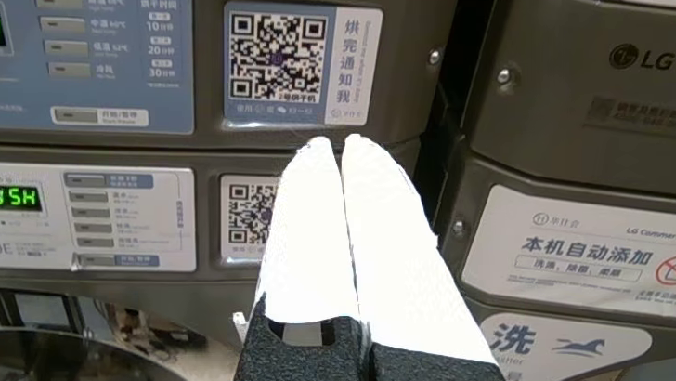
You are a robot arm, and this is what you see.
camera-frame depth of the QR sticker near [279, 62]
39.0 cm.
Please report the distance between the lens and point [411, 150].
46.8 cm.
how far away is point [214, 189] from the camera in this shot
44.4 cm.
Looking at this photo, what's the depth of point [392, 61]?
40.2 cm.
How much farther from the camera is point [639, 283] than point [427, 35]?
9.9 cm.
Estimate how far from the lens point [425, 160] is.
52.3 cm.
